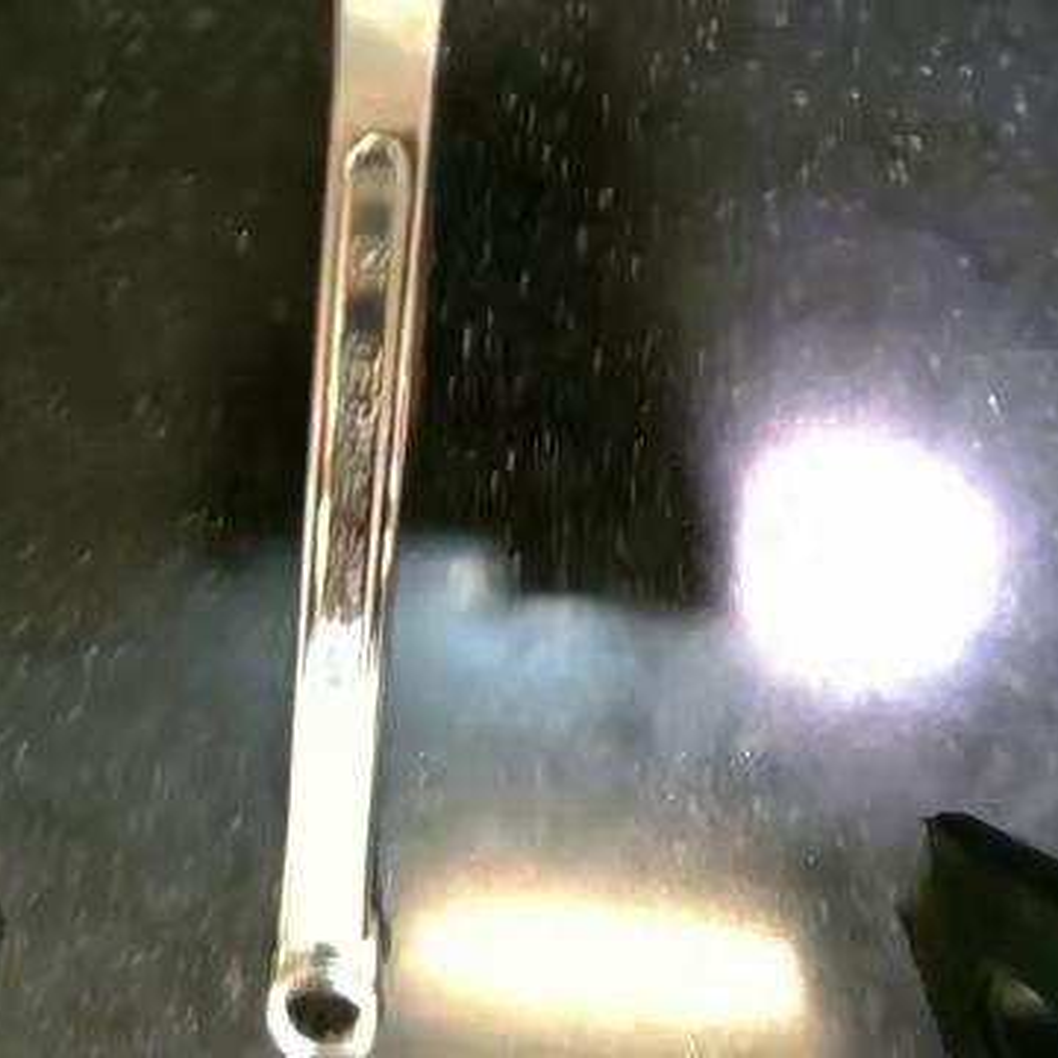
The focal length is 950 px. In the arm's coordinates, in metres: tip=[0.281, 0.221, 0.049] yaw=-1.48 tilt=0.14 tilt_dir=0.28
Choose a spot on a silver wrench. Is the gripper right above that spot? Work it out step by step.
Silver wrench: at (345, 589)
Where the gripper would land: (447, 662)
Gap right in the picture ≈ -0.015 m
Gap up in the picture ≈ 0.010 m
Picture right, in the arm's axes = (cos(yaw), sin(yaw)) = (cos(-1.48), sin(-1.48)) = (0.091, -0.996)
Picture up, in the arm's axes = (-sin(yaw), cos(yaw)) = (0.996, 0.091)
Move = gap right · picture right + gap up · picture up = -0.015 · (0.091, -0.996) + 0.010 · (0.996, 0.091) = (0.009, 0.016) m
New position = tip + move = (0.281, 0.221) + (0.009, 0.016) = (0.290, 0.237) m
Length of the move = √(0.009² + 0.016²) = 0.018 m
Lined up (within 0.02 m)? 0.018 < 0.02, so yes
